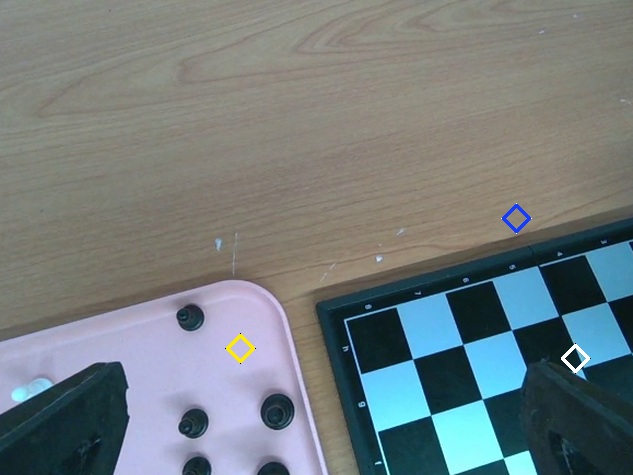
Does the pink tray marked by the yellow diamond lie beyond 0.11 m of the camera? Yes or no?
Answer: Yes
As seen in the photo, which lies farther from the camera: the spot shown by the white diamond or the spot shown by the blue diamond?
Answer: Looks like the spot shown by the blue diamond.
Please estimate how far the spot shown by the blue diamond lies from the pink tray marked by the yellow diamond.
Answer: Best guess: 0.204 m.
